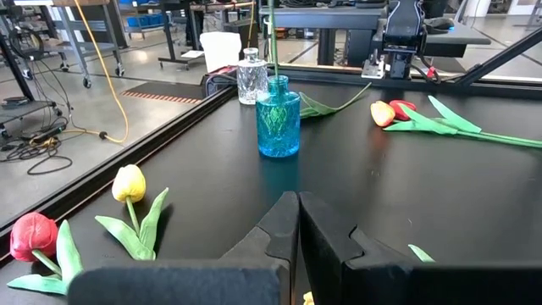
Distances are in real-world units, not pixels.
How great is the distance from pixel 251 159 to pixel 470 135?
1.169ft

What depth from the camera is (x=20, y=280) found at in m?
0.230

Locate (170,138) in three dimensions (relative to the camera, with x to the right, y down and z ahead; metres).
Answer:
(-0.170, -0.027, 0.453)

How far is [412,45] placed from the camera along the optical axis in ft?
1.999

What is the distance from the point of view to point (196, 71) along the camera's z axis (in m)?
4.090

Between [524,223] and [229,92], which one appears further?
[229,92]

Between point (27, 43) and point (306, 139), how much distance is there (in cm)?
373.7

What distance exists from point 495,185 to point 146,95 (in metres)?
3.509

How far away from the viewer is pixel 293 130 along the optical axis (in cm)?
38.2

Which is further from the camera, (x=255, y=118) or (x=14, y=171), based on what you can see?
(x=14, y=171)

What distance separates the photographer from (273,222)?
0.076 m

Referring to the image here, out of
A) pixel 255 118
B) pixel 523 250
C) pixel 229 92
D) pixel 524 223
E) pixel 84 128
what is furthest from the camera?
pixel 84 128

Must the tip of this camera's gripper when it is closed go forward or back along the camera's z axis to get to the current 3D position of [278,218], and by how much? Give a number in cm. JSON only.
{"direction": "back", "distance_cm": 3.0}

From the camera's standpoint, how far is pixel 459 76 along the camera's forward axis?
627 millimetres

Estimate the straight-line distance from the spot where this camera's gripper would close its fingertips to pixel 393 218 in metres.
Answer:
0.222

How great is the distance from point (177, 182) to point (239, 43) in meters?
3.082

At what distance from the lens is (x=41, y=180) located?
1.865m

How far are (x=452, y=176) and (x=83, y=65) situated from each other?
4416 millimetres

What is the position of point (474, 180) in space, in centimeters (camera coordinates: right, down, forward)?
(25.4, 3.3, 34.2)

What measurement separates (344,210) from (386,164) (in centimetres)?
11.7

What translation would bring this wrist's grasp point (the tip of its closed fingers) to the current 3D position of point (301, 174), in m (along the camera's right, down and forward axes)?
(0.027, 0.007, 0.252)

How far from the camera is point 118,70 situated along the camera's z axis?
158.91 inches

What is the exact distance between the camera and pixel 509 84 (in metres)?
0.621

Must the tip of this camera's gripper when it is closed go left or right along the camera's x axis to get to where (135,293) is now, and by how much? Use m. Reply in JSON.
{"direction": "left", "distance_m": 0.028}

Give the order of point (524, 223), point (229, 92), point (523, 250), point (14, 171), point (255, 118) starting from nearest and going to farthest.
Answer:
point (523, 250) → point (524, 223) → point (255, 118) → point (229, 92) → point (14, 171)

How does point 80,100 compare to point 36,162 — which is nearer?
point 36,162

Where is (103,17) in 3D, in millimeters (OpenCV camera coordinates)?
(-2274, -1842, 3627)
